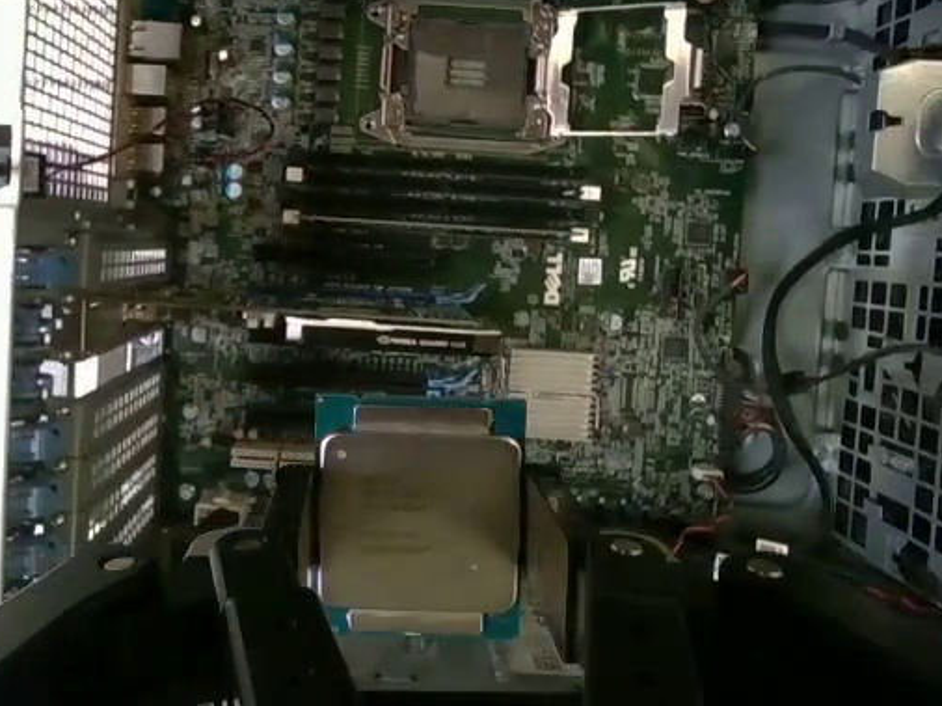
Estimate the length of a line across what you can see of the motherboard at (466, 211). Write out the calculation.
Real size: about 30.0 cm
Edge pixels: (141, 201), (740, 220)
Size in pixels = sqrt((740 - 141)^2 + (220 - 201)^2) = 599 px
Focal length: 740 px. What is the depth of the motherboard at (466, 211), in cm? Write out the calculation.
Depth = focal length * real size / size in pixels = 740 * 30.0 / 599 = 37.1 cm
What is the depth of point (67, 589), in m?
0.094
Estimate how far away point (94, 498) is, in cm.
28.7
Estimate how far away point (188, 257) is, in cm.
37.5
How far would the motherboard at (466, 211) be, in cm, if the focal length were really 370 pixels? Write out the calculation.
Depth = focal length * real size / size in pixels = 370 * 30.0 / 599 = 18.5 cm
